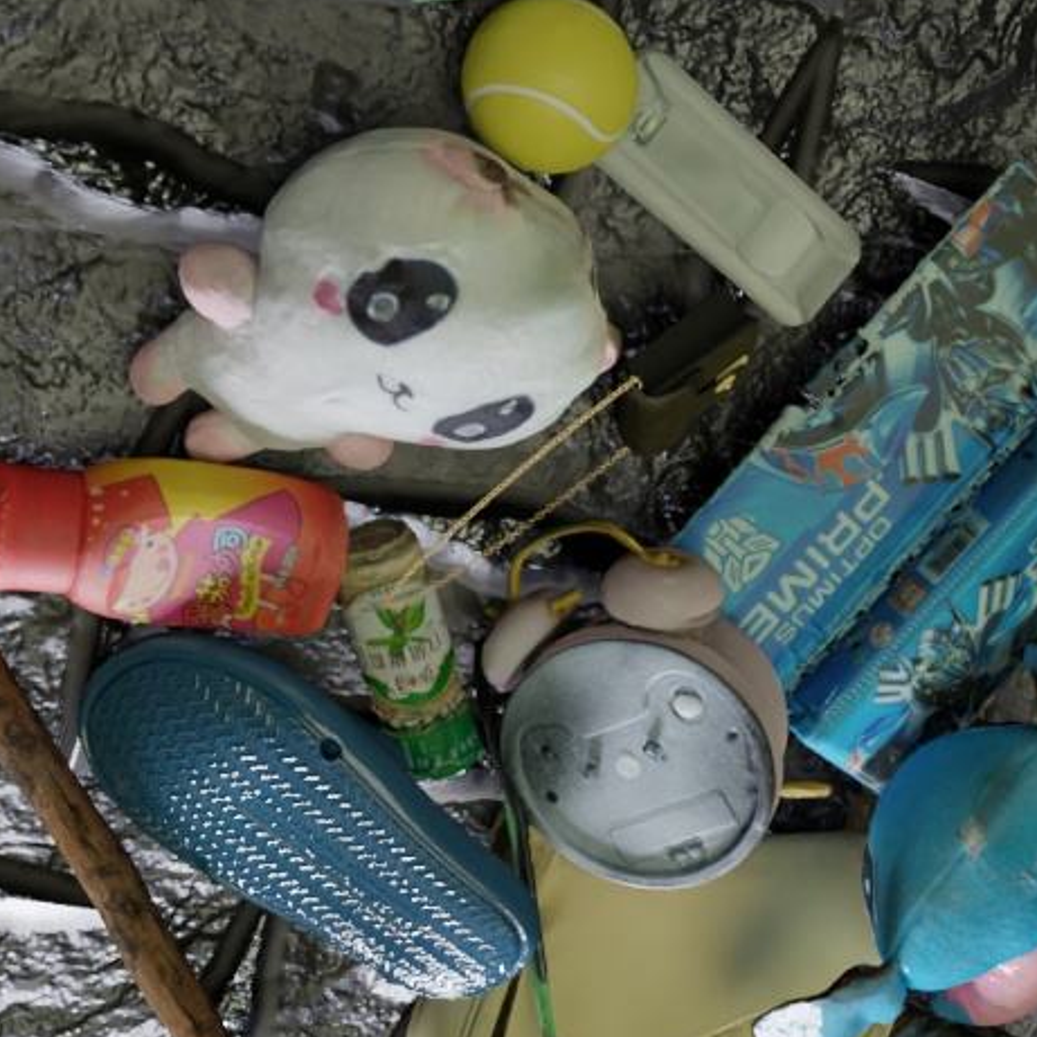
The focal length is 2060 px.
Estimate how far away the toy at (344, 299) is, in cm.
76.4
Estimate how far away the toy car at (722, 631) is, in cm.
91.5
